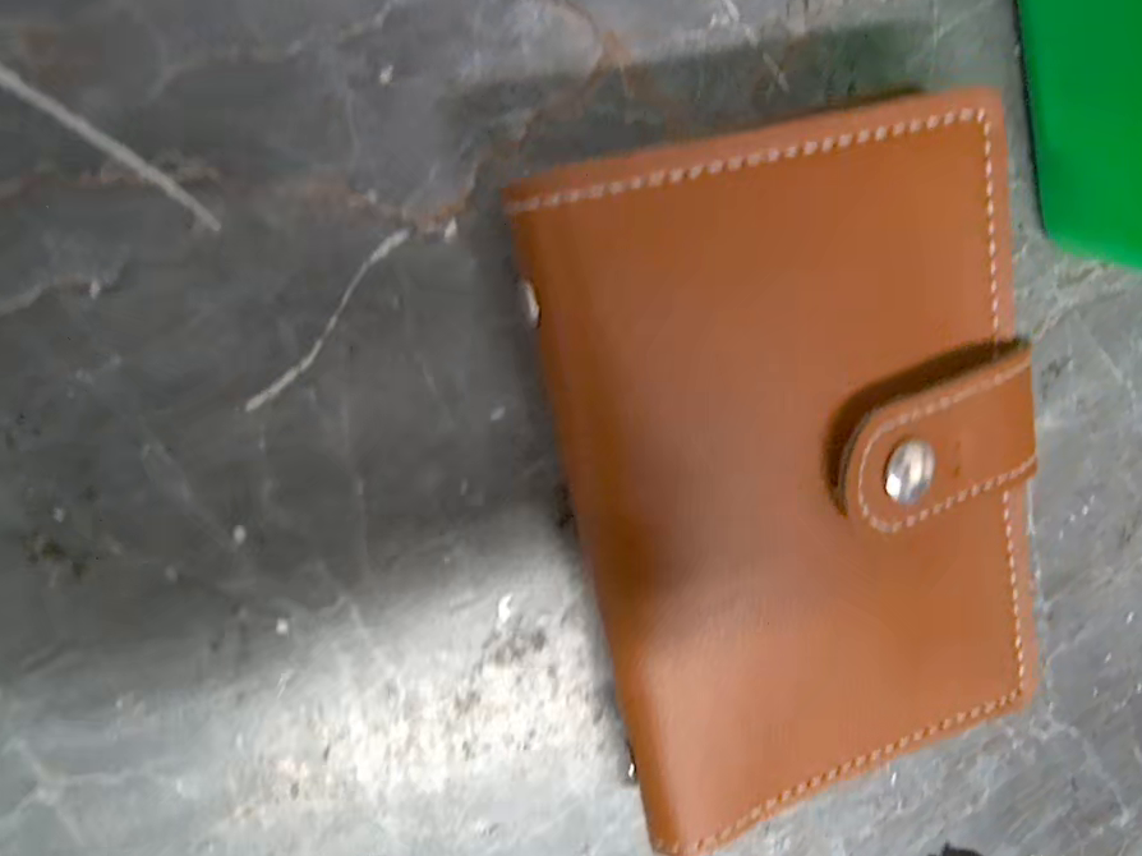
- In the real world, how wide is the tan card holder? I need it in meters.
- 0.078 m
